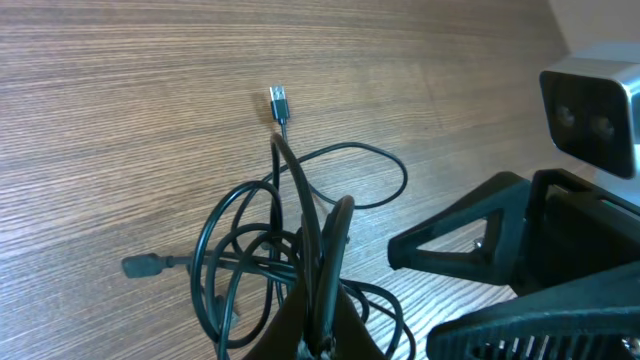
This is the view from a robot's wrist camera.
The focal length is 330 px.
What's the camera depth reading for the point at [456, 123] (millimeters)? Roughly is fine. 424 millimeters
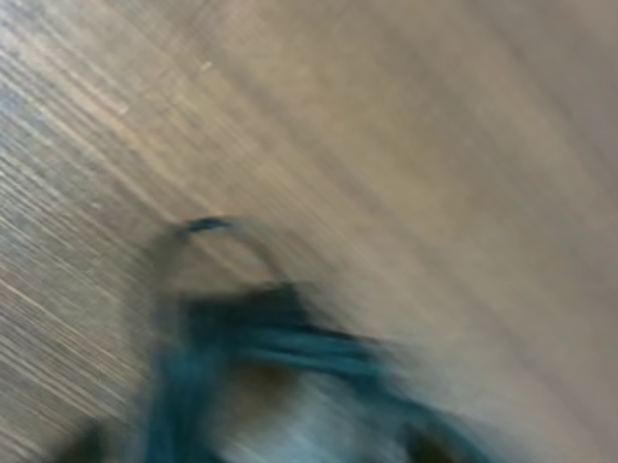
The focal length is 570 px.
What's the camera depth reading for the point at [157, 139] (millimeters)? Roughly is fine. 183 millimeters
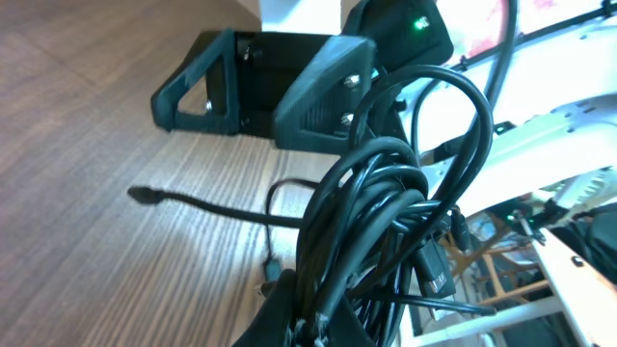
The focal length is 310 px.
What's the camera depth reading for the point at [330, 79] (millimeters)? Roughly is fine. 139 millimeters
